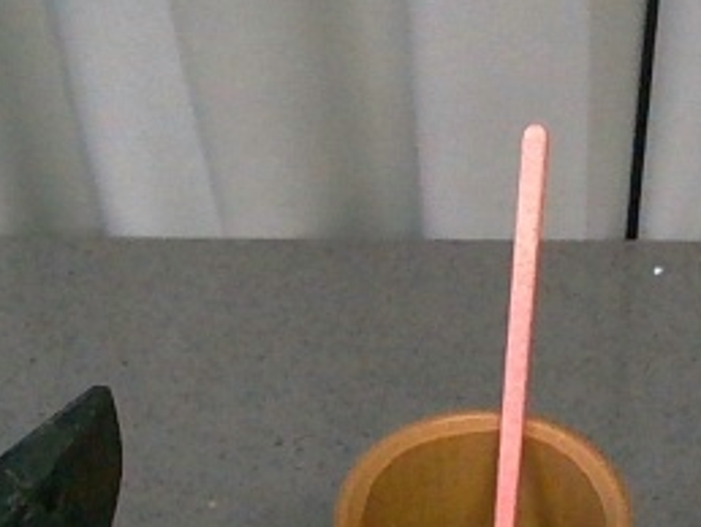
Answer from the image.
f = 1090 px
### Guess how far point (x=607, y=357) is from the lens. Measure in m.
0.549 meters.

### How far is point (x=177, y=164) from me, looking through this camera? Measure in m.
0.646 meters.

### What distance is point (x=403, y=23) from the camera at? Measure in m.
0.603 meters.

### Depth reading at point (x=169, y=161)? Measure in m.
0.646 meters.

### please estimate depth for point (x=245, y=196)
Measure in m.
0.653 meters.

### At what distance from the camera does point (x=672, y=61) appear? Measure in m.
0.573 meters.

